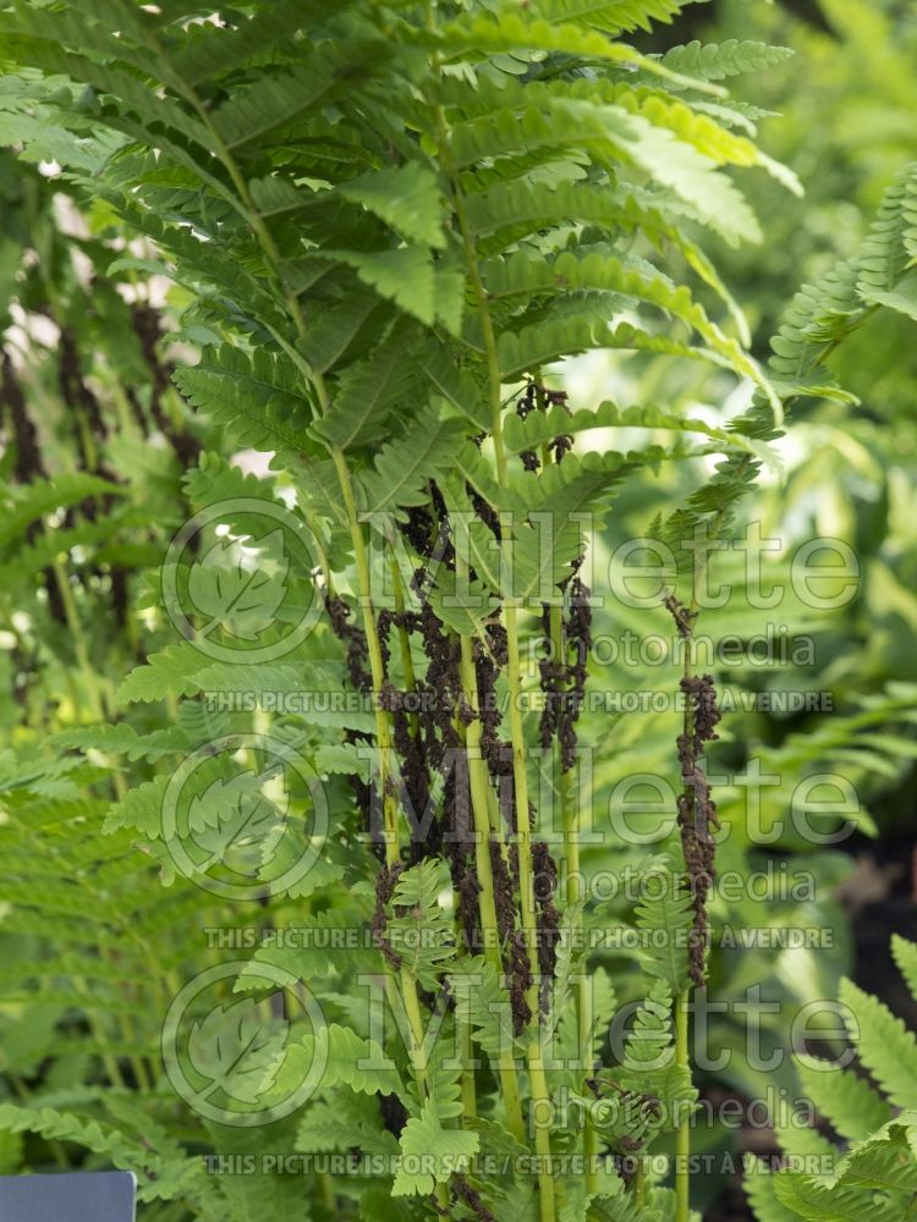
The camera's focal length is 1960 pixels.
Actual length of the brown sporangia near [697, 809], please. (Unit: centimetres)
12.4
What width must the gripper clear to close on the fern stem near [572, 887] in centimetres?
0.5
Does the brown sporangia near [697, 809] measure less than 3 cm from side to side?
Yes.
